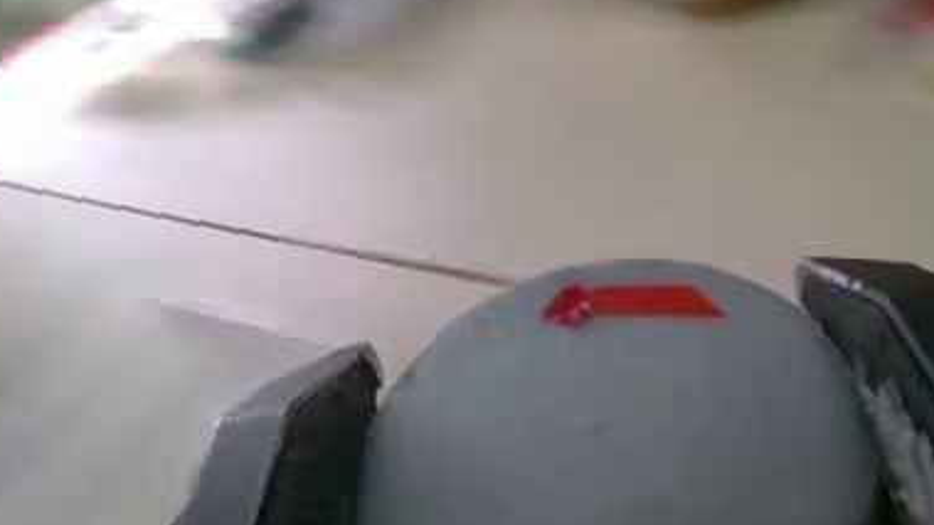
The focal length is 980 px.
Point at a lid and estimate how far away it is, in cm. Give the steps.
Location: (617, 494)
Endpoints: (361, 510), (873, 510)
Size in pixels = 873 − 361 = 512 px
Actual size ≈ 4.2 cm
Distance = focal length × actual size ÷ size in pixels = 980 × 4.2 ÷ 512 = 8.0 cm
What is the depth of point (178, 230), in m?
0.38
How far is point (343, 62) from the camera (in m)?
0.47
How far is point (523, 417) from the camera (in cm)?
8.6
